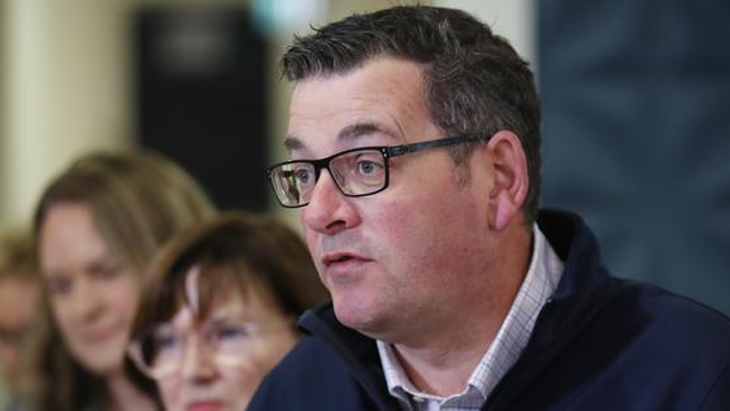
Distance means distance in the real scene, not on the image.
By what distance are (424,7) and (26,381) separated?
9.92 ft

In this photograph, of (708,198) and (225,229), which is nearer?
(225,229)

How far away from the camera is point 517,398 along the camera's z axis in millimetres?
3152

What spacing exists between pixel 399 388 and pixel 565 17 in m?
3.42

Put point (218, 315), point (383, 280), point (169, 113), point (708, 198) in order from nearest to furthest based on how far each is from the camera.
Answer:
point (383, 280)
point (218, 315)
point (708, 198)
point (169, 113)

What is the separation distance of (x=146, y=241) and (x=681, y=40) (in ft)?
5.82

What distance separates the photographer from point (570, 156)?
262 inches

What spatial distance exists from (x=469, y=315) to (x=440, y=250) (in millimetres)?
144

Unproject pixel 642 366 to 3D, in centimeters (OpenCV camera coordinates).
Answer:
(35, 20, 310)

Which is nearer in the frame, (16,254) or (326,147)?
(326,147)

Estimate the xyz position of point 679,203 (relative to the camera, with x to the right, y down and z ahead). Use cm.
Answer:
(84, -1, 659)

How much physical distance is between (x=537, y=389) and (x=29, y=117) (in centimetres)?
895

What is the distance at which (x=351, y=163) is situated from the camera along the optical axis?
3.19 meters

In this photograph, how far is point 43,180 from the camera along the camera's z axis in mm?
11975

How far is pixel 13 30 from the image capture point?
12.2 meters

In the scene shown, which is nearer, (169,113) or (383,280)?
(383,280)

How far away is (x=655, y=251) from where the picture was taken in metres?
6.61

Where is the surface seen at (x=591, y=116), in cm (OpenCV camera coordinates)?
(61, -24, 666)

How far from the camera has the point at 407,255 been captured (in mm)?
3160

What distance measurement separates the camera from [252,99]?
19.7 m

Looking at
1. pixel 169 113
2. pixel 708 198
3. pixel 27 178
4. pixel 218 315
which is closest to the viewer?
pixel 218 315

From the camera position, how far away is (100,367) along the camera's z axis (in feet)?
18.6

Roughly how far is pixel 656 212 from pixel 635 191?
0.08 m
